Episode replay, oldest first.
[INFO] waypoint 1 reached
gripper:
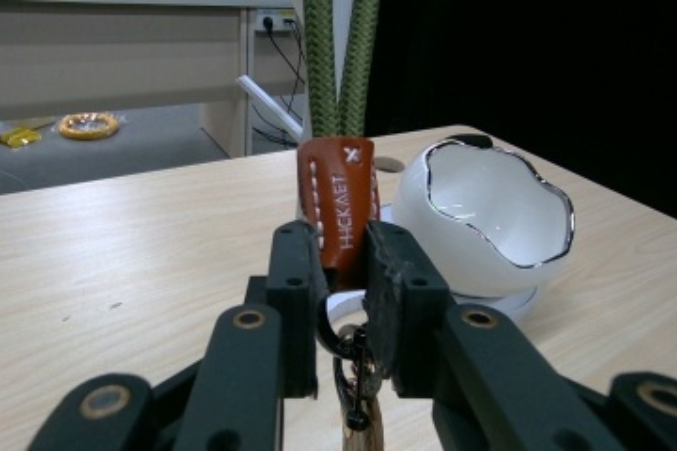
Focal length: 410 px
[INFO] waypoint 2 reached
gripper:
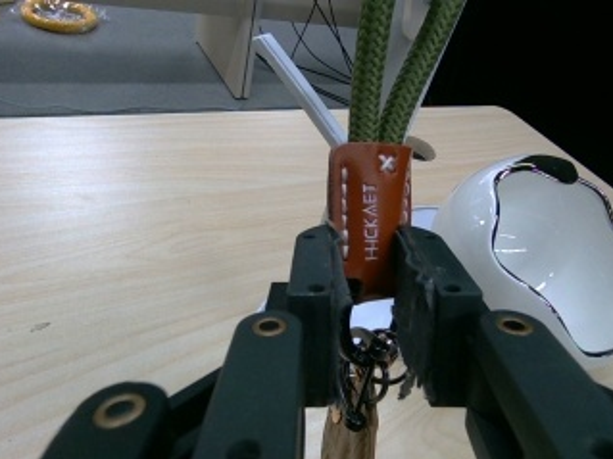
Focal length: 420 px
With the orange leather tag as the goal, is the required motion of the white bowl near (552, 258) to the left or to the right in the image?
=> Left.
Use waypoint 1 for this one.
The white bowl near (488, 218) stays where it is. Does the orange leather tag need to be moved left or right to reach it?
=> Right.
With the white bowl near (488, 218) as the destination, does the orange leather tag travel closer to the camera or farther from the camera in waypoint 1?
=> Farther.
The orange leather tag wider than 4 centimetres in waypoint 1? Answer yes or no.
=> No.
